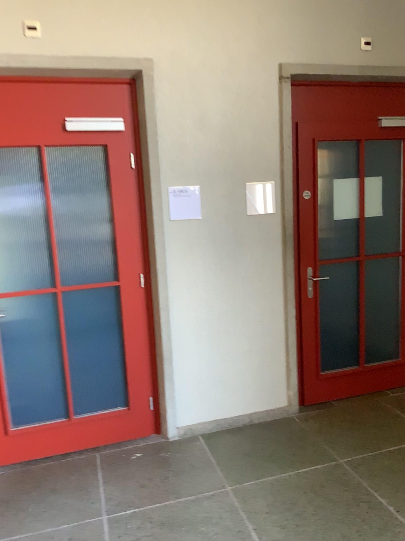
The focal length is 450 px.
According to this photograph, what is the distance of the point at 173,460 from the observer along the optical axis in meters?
2.82

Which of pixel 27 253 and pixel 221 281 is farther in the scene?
pixel 27 253

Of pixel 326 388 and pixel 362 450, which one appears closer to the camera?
pixel 362 450

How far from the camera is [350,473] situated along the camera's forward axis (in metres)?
2.60

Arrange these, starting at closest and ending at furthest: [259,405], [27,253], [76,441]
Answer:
[76,441] → [259,405] → [27,253]

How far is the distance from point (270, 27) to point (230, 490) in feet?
9.37

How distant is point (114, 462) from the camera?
282 cm

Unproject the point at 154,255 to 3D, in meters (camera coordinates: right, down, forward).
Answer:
(-0.31, -0.06, 2.94)

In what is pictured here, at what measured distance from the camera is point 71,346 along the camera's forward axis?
9.51 ft

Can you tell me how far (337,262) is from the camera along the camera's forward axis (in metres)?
3.39

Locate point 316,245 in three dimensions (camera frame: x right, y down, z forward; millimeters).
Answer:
(851, -144, 3336)

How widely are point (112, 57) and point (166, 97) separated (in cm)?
39

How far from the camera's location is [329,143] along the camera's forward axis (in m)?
3.27

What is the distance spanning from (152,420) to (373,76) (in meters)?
2.89

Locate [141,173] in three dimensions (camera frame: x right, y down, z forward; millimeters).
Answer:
(-385, -581, 2871)

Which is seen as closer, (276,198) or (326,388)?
(276,198)

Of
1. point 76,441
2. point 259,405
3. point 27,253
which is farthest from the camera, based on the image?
point 27,253

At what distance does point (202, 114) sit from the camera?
9.51 ft

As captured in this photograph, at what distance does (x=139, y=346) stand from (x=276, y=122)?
1.78 meters

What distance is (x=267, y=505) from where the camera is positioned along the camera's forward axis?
2.37 metres

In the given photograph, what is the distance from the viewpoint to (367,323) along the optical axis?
353 cm

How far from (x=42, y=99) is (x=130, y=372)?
1.81 metres

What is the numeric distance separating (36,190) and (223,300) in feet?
4.64
